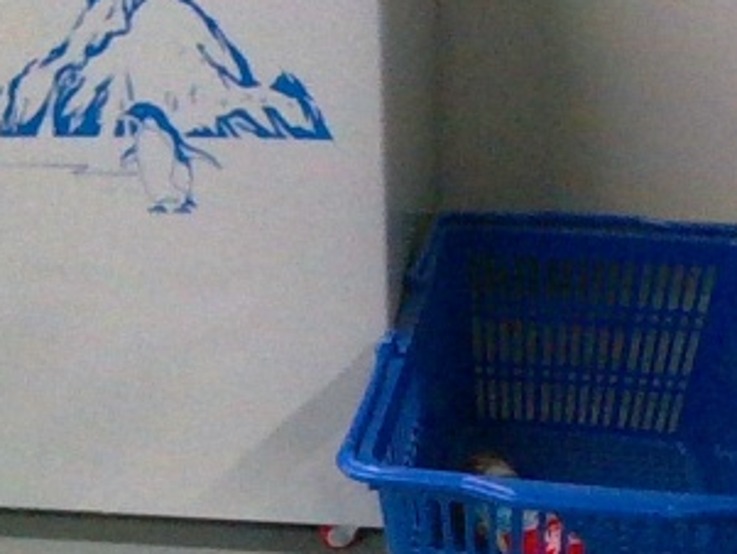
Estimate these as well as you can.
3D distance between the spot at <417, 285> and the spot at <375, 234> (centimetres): 12.5
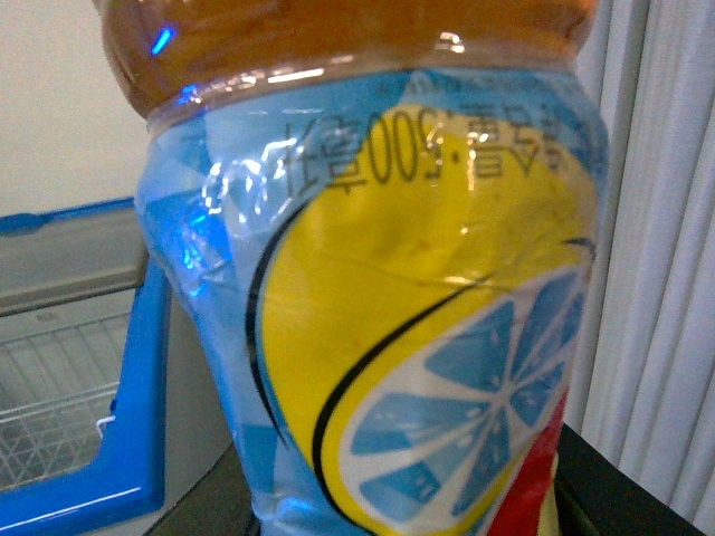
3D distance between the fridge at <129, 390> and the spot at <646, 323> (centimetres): 47.5
